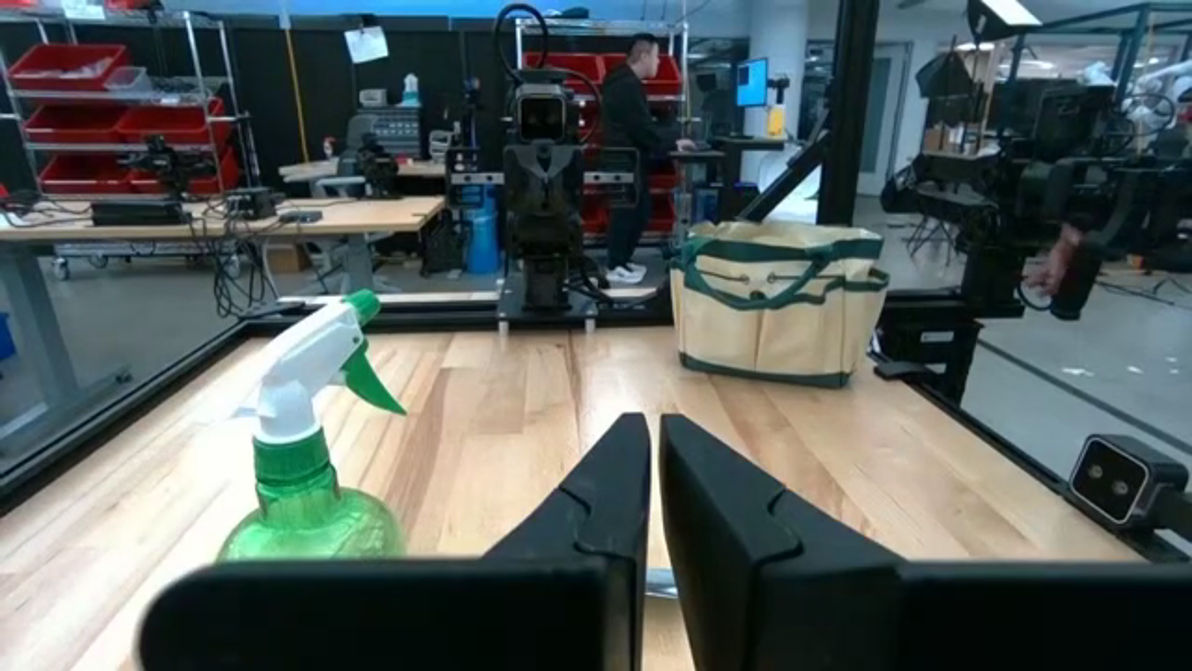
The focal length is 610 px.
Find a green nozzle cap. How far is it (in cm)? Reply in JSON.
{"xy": [365, 304], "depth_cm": 29.6}
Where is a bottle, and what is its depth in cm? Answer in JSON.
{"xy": [317, 520], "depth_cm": 26.2}
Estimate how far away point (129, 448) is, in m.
0.481
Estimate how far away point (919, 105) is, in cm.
511.2
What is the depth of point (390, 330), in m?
0.751
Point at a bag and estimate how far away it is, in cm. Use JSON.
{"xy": [779, 286], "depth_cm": 55.2}
